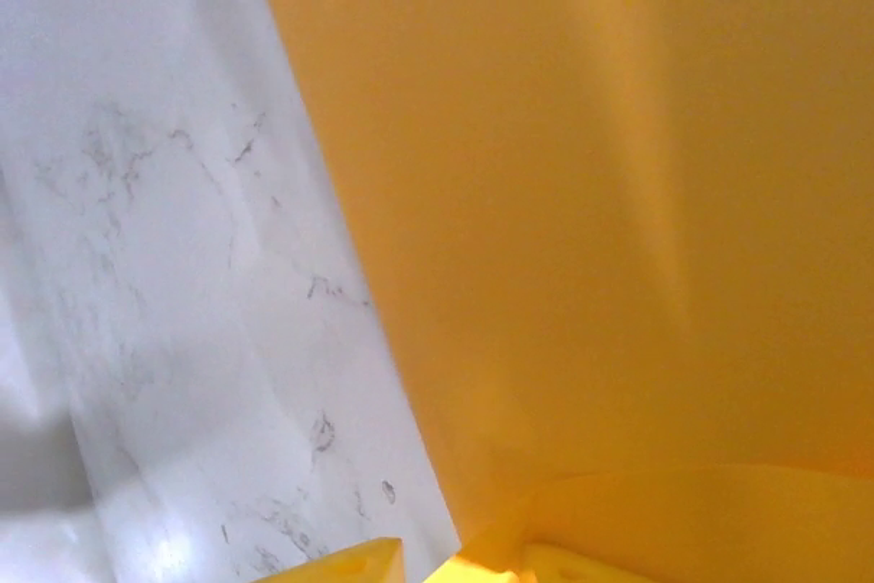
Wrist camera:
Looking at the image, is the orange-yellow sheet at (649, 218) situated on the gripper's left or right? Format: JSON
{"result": "right"}
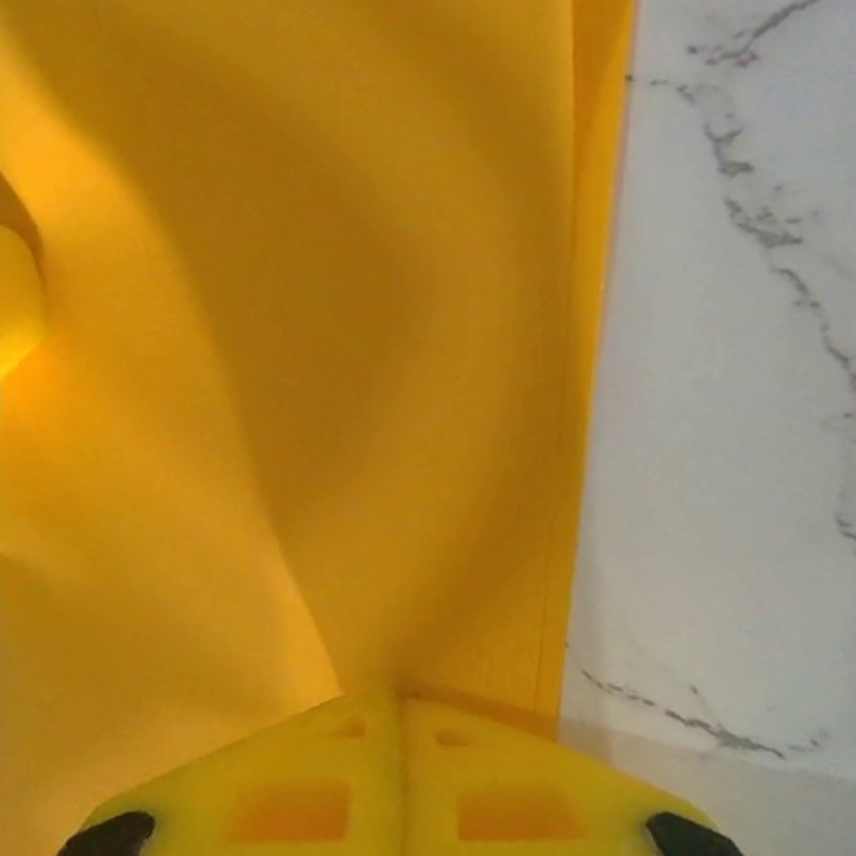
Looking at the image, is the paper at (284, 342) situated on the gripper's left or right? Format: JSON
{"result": "left"}
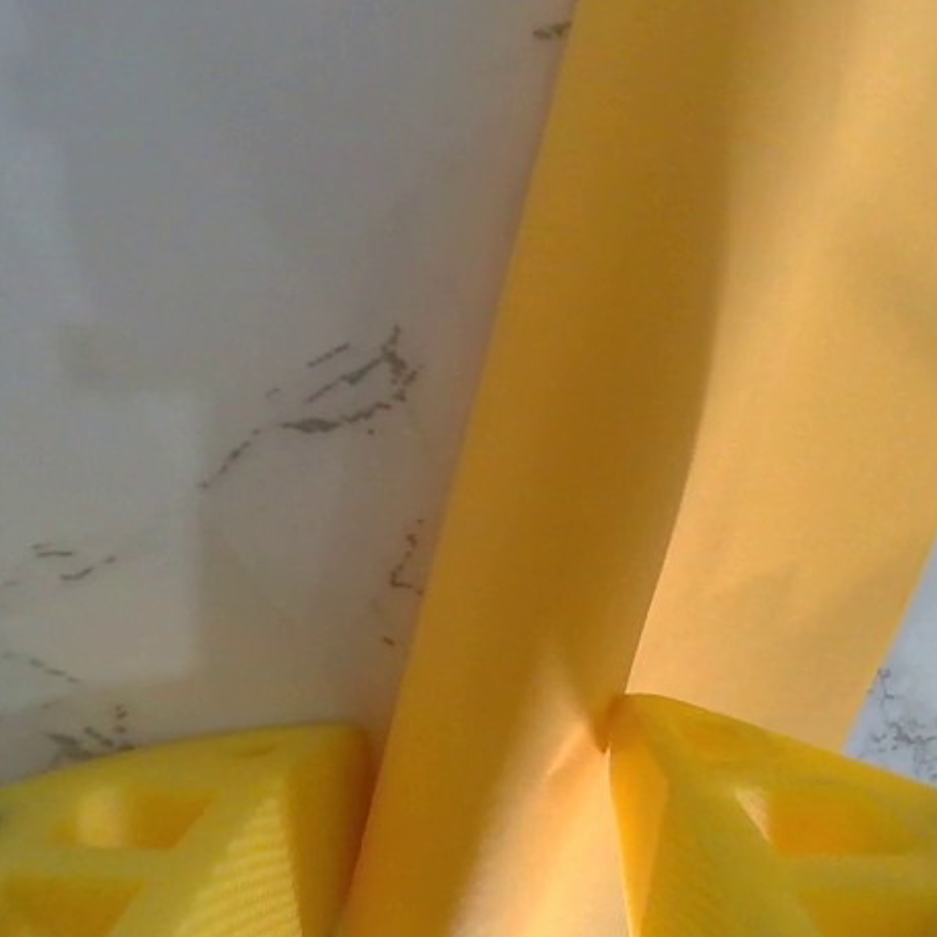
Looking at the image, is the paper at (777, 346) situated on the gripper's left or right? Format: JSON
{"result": "right"}
